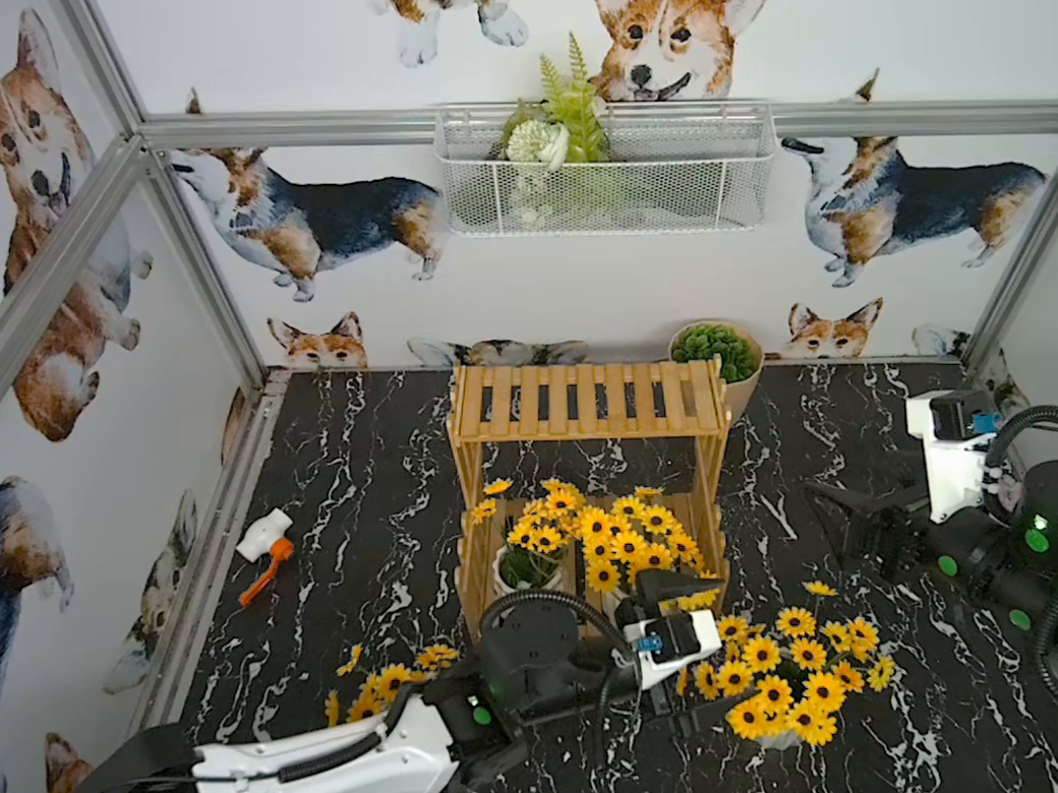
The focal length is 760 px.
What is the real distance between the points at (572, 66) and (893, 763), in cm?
83.9
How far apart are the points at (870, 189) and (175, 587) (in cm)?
110.2
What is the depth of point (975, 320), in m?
1.228
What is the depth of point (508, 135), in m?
0.881
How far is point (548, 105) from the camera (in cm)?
82.2
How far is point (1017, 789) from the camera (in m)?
0.831
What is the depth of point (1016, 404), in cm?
119.6
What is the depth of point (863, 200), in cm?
106.9
